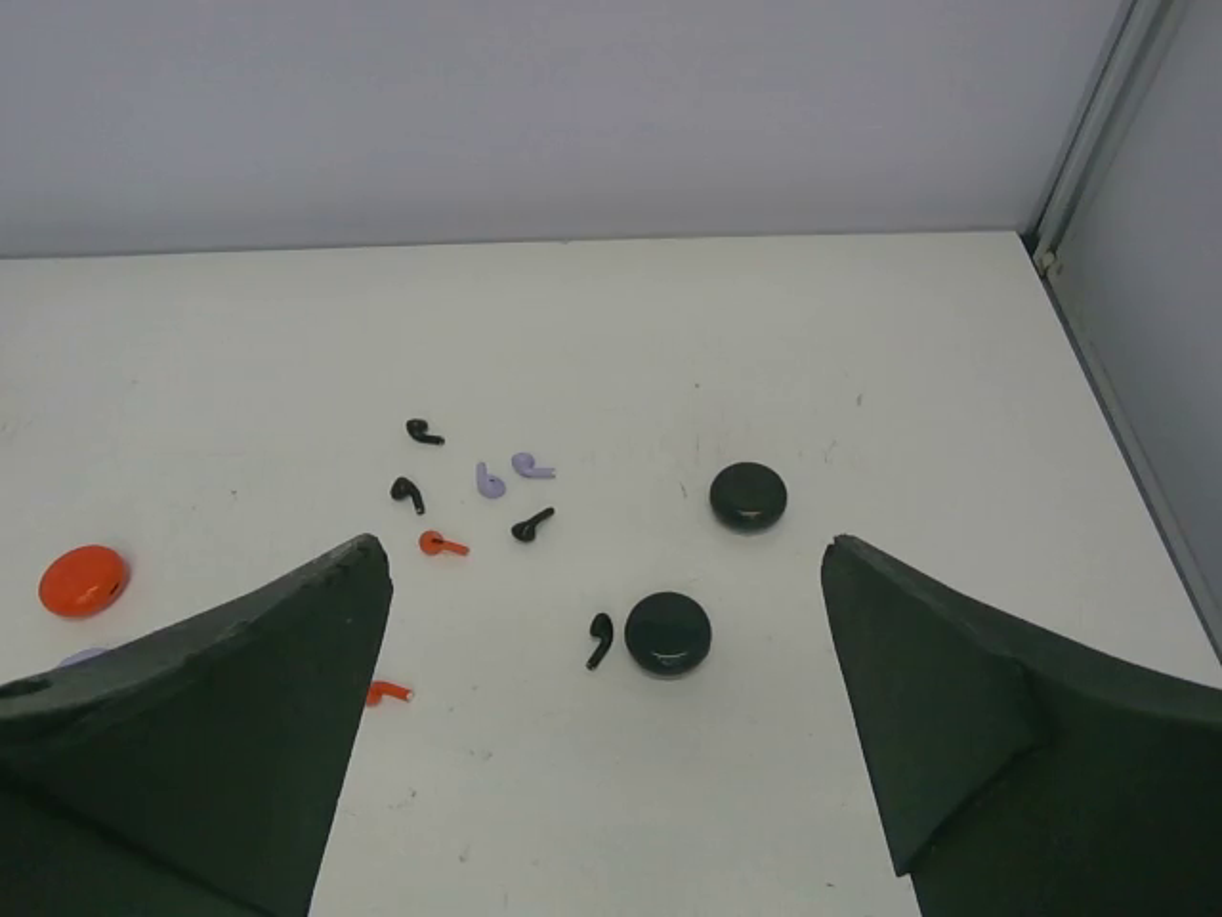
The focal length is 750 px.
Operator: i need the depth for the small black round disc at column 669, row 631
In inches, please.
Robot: About 16.3 inches from the camera.
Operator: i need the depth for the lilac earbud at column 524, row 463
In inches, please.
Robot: About 20.4 inches from the camera.
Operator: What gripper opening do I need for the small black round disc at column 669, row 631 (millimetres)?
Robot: I'd estimate 48 millimetres.
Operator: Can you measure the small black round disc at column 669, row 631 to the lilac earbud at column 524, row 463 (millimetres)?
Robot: roughly 167 millimetres
